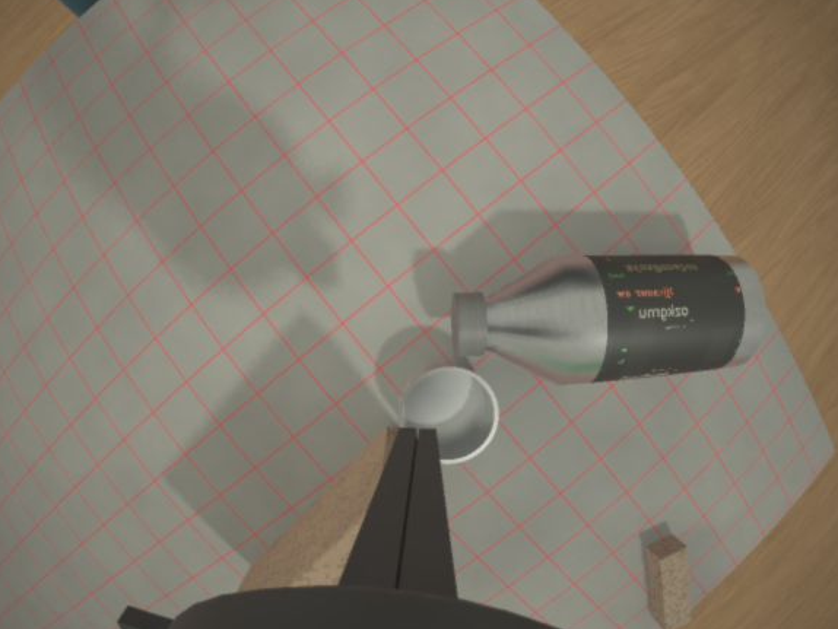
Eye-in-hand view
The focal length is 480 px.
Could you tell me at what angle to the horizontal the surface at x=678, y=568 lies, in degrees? Approx. 0°.
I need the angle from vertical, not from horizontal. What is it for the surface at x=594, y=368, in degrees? Approx. 47°.
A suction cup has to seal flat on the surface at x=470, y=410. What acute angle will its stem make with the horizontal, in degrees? Approx. 90°.
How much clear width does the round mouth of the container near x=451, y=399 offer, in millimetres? Approx. 45 mm.
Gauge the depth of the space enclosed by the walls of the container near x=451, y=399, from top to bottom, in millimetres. Approx. 22 mm.
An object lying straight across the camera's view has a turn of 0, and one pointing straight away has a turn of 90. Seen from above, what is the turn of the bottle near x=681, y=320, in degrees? Approx. 2°.
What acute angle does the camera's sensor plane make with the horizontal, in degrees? Approx. 3°.
